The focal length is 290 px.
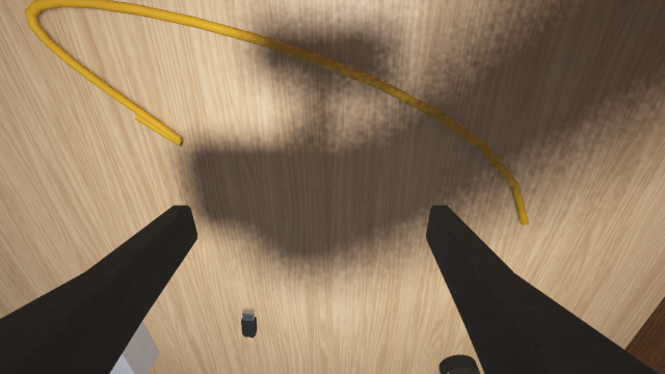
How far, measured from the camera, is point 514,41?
0.187m

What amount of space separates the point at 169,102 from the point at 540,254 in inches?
13.43

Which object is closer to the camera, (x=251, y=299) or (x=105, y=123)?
(x=105, y=123)

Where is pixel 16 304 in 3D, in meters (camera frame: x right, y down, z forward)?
(-0.352, 0.131, 0.320)

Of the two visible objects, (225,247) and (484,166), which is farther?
(225,247)

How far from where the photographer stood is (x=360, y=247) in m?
0.270

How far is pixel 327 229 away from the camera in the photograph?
26.1 cm

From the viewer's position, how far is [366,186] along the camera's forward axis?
0.785 feet

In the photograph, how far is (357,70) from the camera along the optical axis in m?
0.197

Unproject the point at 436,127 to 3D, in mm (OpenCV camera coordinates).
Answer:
(78, -45, 215)

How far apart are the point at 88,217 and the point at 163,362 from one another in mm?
219

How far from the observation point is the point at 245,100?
209mm

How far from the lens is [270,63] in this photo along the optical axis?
0.197 meters

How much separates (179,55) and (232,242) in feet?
0.527

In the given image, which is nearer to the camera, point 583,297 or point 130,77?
point 130,77

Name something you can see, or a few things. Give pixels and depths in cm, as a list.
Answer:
- USB stick (248, 323): 31.3 cm

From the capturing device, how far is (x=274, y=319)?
0.320m

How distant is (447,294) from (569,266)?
115 millimetres
